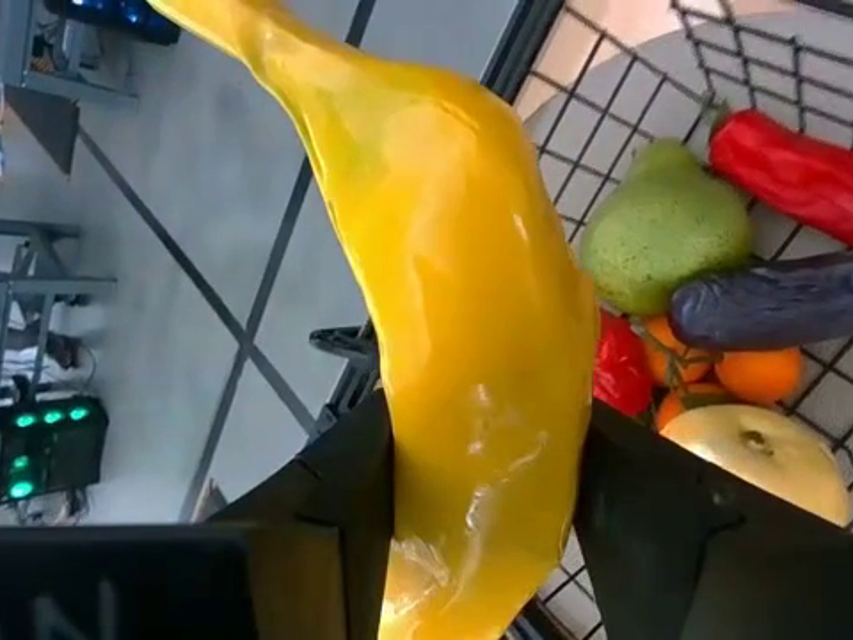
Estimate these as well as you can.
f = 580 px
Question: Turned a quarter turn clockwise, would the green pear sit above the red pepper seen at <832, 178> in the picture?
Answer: yes

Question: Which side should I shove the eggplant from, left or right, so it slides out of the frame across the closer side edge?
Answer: left

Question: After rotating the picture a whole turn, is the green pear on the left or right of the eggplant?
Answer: left

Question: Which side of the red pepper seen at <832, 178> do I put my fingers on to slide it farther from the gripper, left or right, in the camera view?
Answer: left

